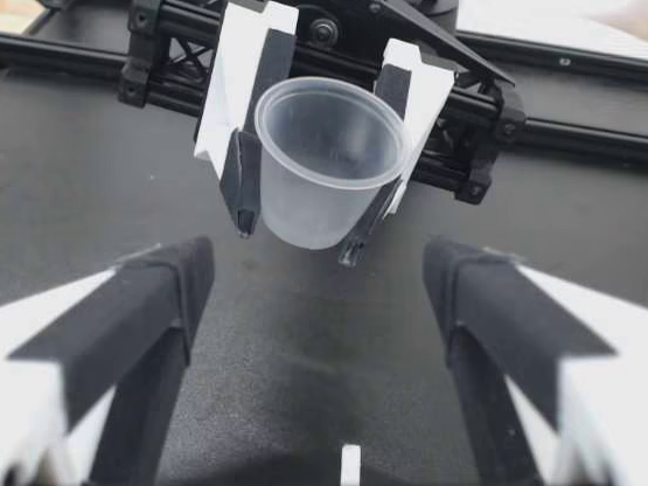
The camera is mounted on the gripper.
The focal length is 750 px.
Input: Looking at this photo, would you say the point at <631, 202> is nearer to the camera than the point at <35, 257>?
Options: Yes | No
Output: No
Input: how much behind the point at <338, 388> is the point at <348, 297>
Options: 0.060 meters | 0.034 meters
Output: 0.060 meters
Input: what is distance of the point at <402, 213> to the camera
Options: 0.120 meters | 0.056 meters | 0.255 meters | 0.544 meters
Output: 0.544 meters
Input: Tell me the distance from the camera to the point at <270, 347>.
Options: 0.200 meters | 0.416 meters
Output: 0.416 meters
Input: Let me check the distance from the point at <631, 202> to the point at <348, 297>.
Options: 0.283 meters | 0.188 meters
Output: 0.283 meters
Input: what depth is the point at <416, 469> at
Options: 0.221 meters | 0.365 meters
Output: 0.365 meters
